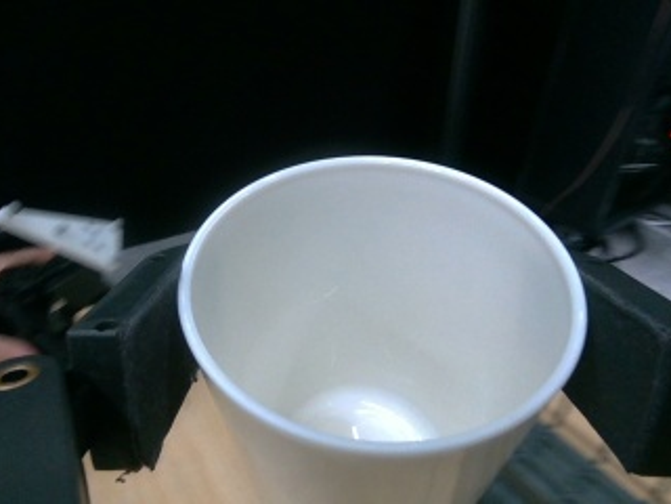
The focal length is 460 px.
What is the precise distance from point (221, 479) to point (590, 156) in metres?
1.379

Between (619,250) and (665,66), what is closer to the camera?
(665,66)

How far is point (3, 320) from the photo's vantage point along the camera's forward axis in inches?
10.78

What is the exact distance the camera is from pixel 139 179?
77.9 centimetres

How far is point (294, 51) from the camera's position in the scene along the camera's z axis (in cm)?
94.4

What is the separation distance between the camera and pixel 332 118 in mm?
1128

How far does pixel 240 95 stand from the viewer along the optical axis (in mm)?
873

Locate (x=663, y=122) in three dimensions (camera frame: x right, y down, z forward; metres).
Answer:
(1.155, -0.455, 1.627)

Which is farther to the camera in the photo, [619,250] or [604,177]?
[619,250]

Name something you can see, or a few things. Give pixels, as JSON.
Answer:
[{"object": "white cup", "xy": [382, 337]}]

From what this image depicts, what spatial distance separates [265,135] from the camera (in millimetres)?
968

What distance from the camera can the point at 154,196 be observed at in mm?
813

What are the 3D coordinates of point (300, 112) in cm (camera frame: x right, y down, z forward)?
(-7.9, -31.7, 103.2)

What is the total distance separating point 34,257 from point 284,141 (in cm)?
78.7

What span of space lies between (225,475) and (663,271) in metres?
1.654

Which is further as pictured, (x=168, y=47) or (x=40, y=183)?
(x=168, y=47)

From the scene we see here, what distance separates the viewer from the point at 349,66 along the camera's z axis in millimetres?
1094

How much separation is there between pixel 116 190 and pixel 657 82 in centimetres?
134.4
